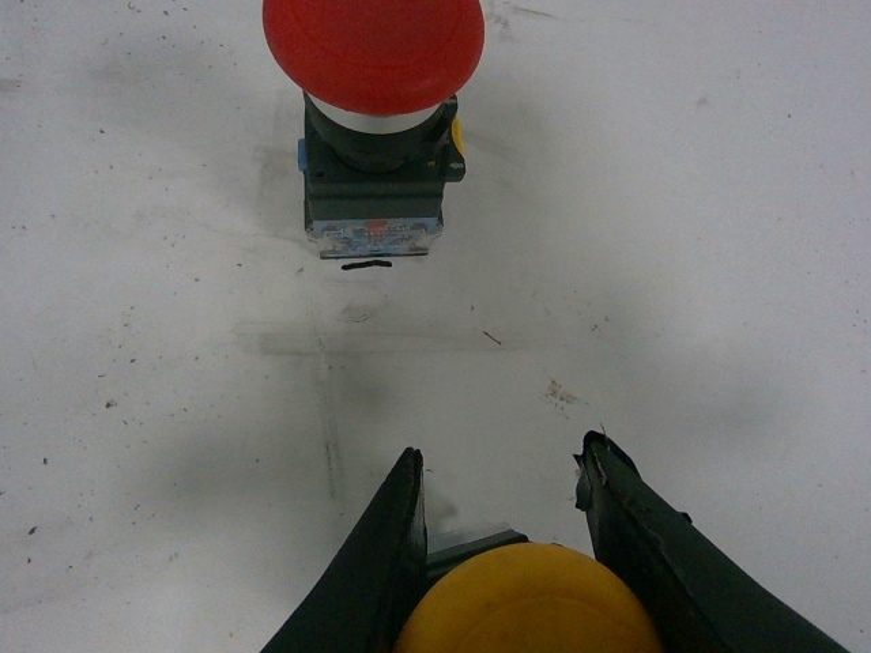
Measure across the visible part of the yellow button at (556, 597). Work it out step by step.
Actual size ≈ 2.8 cm
Endpoints: (423, 597), (636, 597)
Apparent size = 636 - 423 = 213 px
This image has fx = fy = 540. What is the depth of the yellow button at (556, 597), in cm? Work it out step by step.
Depth = focal length * actual size / apparent size = 540 * 2.8 / 213 = 7.1 cm
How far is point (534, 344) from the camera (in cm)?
16.5
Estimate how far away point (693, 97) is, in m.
0.200
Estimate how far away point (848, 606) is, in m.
0.157
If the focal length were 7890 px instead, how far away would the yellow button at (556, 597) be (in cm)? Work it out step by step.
Depth = focal length * actual size / apparent size = 7890 * 2.8 / 213 = 103.7 cm
